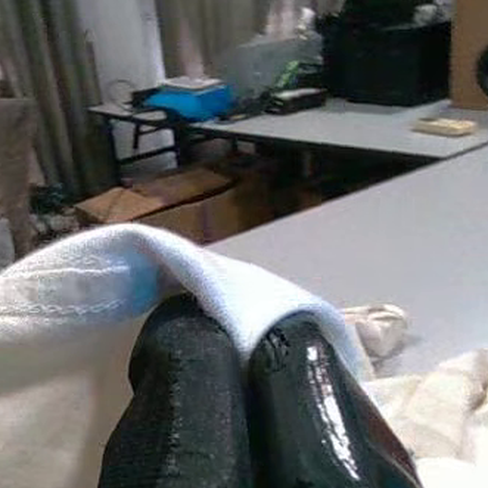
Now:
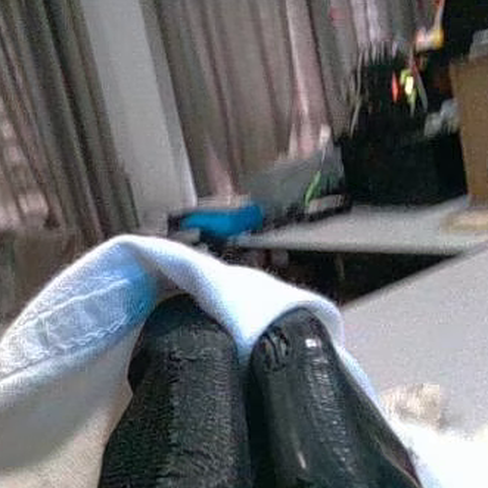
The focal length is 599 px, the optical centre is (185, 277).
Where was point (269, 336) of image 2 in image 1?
on the gripper
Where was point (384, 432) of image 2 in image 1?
on the gripper
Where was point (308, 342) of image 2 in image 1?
on the gripper
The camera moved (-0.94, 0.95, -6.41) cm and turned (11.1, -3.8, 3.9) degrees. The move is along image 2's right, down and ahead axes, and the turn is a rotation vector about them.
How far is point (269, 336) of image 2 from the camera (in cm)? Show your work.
In image 1: it moves with the camera, so can't triangulate
Estimated depth ≈ 8.0 cm
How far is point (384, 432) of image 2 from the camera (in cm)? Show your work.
In image 1: it moves with the camera, so can't triangulate
Estimated depth ≈ 6.7 cm
